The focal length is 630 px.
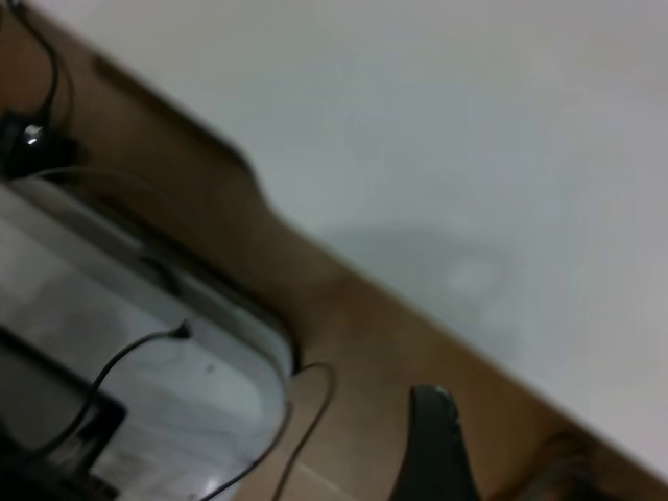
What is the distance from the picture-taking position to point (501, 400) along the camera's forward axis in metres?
0.660

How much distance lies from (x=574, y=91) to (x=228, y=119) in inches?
10.01

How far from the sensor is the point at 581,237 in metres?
0.473

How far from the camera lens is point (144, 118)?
626 millimetres

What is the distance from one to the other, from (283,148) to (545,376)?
259 millimetres

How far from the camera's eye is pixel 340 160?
0.471 meters

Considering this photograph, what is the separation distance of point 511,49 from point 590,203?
12.6cm

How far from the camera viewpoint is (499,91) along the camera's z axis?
0.467 m

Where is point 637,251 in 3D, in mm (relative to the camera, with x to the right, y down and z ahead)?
(228, -4, 473)

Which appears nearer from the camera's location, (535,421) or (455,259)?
(455,259)

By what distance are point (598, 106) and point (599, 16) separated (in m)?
0.065

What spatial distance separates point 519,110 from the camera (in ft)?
1.536

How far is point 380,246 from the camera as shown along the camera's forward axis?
47.4 cm

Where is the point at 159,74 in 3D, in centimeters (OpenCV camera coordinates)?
(-12.4, -13.3, 46.7)

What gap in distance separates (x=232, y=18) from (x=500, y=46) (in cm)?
19.6

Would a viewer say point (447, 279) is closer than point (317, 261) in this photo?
Yes

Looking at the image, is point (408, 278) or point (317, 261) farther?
point (317, 261)

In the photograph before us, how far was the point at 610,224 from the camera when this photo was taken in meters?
0.472

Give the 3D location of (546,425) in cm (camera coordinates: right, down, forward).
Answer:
(22.5, 17.5, 66.2)

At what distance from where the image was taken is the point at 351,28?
46.5 centimetres

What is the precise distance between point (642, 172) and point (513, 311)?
0.454ft
